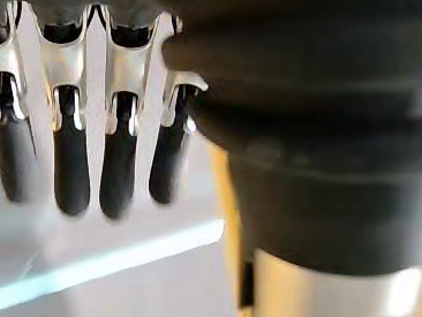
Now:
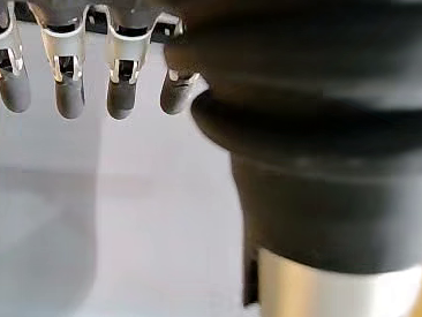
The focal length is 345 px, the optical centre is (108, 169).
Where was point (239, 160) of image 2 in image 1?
on the gripper
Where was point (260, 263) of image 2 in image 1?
on the gripper
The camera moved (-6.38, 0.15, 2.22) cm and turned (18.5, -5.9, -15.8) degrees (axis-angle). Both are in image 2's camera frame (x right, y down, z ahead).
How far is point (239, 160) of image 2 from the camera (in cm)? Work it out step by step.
Same point in image 1: it moves with the camera, so can't triangulate
Estimated depth ≈ 8.6 cm
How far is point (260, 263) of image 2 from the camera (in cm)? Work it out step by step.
Same point in image 1: it moves with the camera, so can't triangulate
Estimated depth ≈ 10.6 cm
